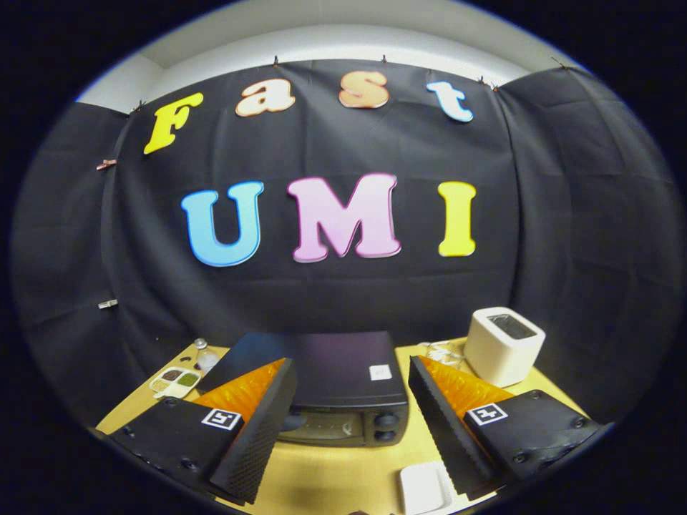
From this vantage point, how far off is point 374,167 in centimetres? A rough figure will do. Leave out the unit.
78

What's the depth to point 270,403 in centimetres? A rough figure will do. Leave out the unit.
8

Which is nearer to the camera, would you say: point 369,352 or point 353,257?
point 369,352

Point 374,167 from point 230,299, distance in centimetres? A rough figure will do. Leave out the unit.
76

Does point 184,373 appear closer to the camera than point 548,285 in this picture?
yes

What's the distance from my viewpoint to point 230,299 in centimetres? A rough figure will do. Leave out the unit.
79

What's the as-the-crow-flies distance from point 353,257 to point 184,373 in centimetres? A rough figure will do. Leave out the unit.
74

